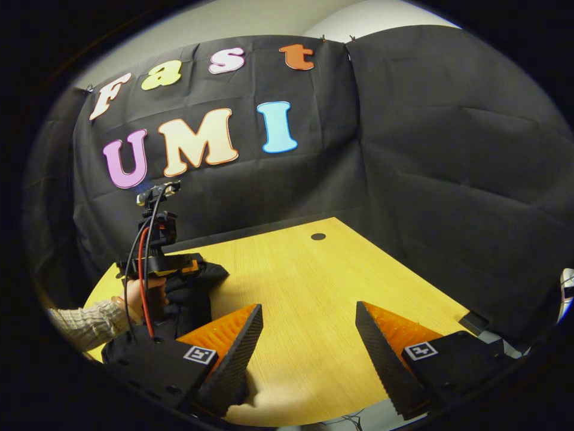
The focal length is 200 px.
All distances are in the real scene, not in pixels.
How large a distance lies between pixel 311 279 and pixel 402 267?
24.7cm

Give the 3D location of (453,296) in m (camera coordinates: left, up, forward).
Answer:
(-0.796, -0.415, 0.612)

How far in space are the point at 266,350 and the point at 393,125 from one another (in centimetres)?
105.3

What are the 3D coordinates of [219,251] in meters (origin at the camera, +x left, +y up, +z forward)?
(0.248, -0.142, 0.675)

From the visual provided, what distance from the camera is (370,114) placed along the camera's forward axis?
0.842 meters

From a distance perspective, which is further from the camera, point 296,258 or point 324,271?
point 296,258

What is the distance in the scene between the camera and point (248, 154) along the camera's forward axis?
33.39 inches

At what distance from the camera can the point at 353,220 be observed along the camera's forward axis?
1.077 m

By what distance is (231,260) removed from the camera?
23.87 inches

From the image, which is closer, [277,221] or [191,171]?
[191,171]

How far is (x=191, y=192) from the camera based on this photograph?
835mm

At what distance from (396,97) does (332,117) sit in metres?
0.355

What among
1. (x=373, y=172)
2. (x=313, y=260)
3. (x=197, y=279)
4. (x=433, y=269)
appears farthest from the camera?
(x=373, y=172)

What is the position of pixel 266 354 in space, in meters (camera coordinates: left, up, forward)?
(0.042, -0.275, 0.266)

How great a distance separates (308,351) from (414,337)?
0.275 m

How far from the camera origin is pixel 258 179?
0.895 metres

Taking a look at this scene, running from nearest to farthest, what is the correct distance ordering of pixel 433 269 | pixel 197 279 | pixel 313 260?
pixel 197 279 → pixel 313 260 → pixel 433 269

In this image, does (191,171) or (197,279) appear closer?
(197,279)

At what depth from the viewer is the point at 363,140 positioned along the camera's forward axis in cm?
94.9

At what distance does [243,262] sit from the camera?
58.7 centimetres

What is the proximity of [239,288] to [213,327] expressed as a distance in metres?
0.395

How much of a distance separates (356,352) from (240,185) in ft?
2.738

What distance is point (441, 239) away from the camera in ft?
2.211
